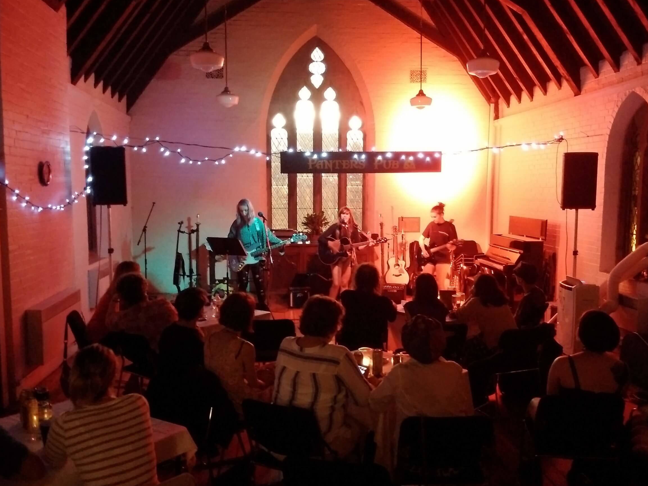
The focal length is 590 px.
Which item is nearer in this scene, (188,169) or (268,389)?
(268,389)

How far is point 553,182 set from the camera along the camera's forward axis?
844 centimetres

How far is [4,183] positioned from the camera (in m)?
5.00

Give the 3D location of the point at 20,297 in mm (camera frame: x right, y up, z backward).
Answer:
(-2711, -490, -5331)

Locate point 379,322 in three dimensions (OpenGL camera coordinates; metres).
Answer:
(0.42, -0.62, -4.57)

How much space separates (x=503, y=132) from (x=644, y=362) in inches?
228

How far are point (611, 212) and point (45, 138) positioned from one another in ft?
21.3

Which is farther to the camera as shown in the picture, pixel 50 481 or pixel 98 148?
pixel 98 148

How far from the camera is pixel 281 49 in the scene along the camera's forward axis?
10296 mm

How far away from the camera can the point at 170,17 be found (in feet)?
29.0

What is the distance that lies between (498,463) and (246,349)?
1.91 metres

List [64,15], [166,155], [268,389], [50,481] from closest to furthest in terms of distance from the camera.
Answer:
[50,481] < [268,389] < [64,15] < [166,155]

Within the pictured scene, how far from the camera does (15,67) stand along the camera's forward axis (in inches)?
208

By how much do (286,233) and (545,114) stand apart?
4.70 m

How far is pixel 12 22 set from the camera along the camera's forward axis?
5.18m

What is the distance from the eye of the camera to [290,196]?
10.9 m

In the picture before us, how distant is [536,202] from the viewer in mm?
8994

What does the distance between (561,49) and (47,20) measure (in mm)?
6022

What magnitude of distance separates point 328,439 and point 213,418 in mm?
833

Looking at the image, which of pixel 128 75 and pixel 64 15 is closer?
pixel 64 15

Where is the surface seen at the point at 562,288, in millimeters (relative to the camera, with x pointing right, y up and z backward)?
(2684, -507, -6628)

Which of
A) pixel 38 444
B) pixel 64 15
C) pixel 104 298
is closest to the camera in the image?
pixel 38 444

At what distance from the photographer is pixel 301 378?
293cm
